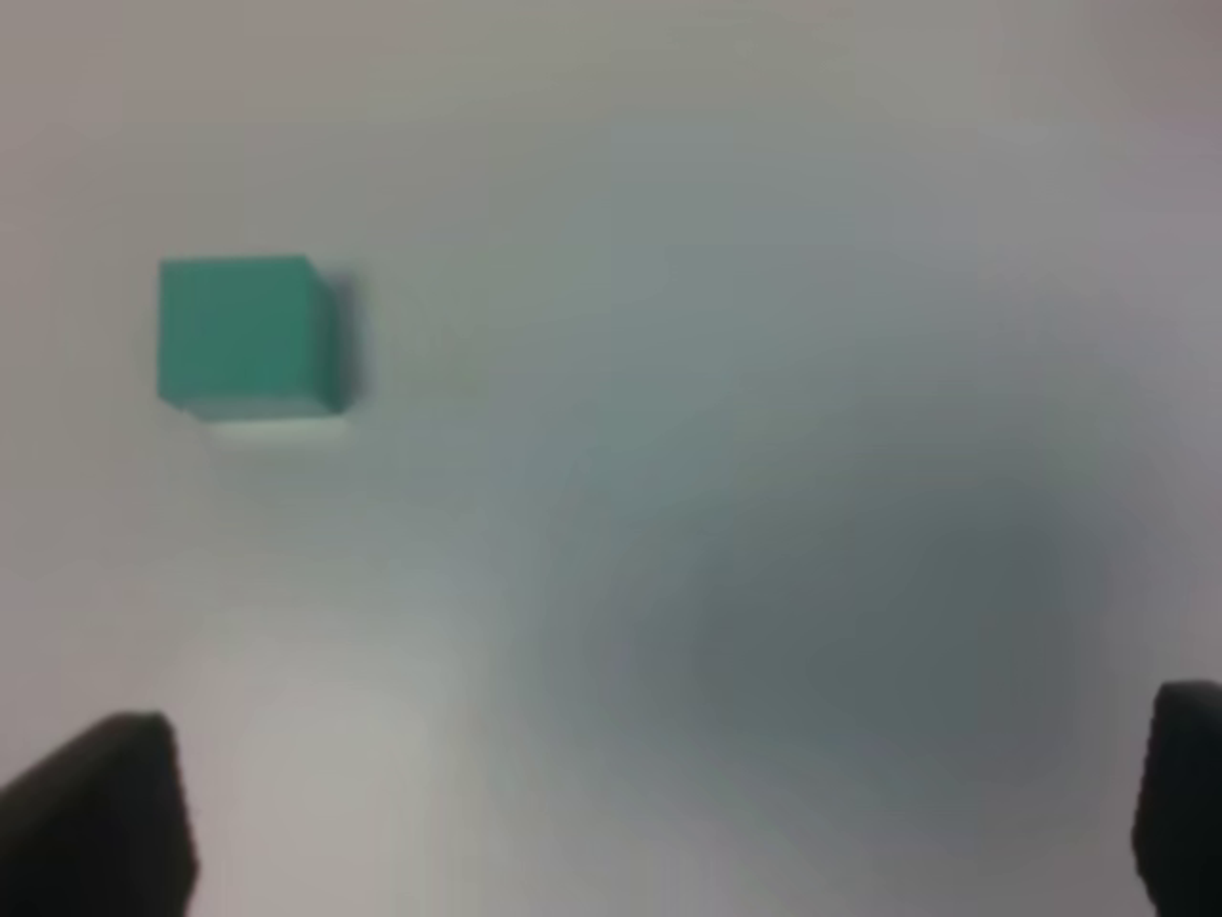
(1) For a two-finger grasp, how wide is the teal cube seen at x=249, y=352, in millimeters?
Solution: That'd be about 54 millimeters.
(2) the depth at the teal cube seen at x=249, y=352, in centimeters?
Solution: About 33.9 centimeters from the camera.
